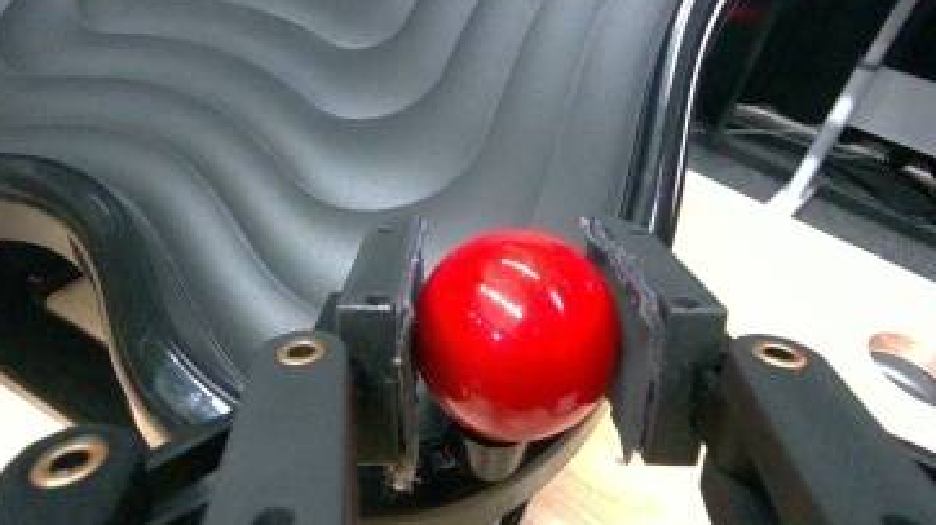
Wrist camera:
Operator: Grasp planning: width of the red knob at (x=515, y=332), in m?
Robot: 0.03m
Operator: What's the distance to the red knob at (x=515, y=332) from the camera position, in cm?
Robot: 8cm
